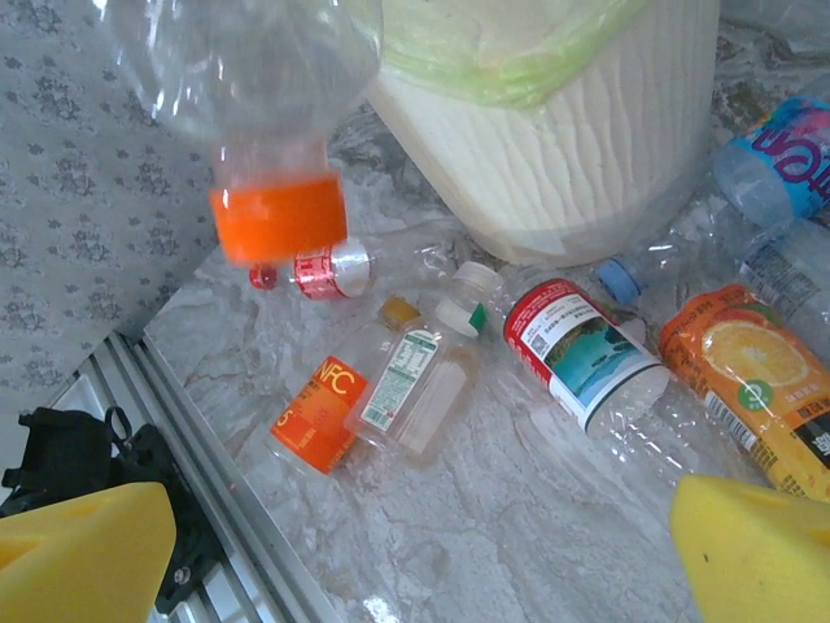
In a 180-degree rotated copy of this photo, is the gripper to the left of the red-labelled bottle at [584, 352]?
no
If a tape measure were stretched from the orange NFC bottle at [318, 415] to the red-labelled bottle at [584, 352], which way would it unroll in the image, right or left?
right
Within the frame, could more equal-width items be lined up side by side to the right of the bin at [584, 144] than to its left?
no
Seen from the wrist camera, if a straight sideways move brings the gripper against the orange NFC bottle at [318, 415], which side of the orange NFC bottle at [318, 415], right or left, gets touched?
right
